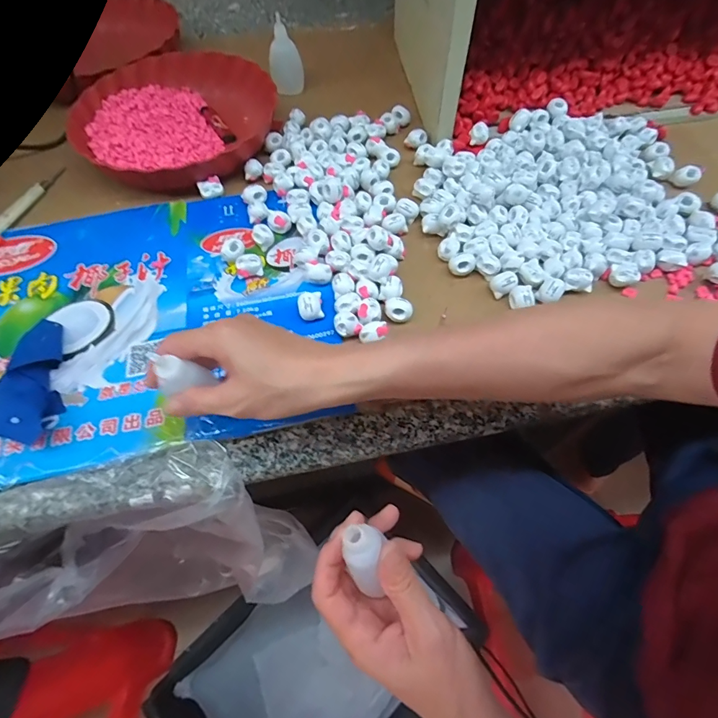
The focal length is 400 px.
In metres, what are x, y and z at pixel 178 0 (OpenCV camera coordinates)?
(-0.323, -0.643, 0.725)

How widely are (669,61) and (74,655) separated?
4.046 feet

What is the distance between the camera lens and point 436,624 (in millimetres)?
228

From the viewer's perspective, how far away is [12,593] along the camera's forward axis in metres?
0.37

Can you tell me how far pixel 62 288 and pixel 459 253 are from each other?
0.41m

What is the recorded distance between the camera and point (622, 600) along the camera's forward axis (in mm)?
390

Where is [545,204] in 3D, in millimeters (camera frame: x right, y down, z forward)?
(200, -165, 433)

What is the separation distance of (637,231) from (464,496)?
0.33m

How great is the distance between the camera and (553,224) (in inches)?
16.36

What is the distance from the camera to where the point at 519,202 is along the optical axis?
42.2 cm

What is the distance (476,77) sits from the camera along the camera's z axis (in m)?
0.48

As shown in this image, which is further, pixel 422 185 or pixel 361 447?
pixel 422 185

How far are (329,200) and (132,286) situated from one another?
0.733ft

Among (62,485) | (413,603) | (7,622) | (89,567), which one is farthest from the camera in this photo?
(89,567)

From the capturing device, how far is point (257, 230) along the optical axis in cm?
41.9

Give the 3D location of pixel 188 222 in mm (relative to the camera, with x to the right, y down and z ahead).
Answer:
(-189, -152, 449)

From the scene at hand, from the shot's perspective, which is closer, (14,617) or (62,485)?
(62,485)

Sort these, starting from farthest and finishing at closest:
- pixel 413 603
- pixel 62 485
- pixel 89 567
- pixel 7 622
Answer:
1. pixel 89 567
2. pixel 7 622
3. pixel 62 485
4. pixel 413 603

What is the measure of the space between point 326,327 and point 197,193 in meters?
0.24

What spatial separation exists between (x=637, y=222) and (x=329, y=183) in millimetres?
319

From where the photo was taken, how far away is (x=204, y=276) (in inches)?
16.30

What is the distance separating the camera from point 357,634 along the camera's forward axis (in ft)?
0.77
